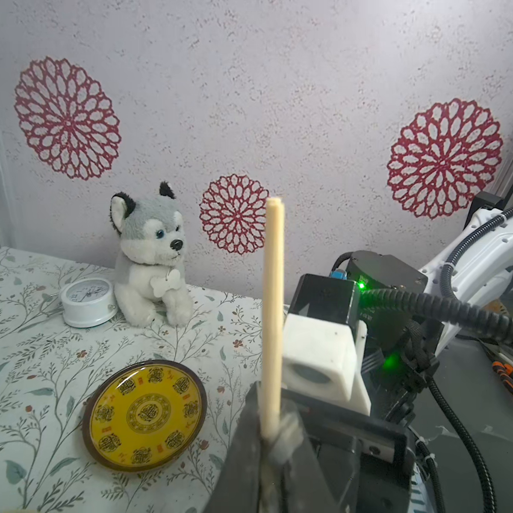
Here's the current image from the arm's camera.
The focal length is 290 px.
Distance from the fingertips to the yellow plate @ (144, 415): 38.8cm.
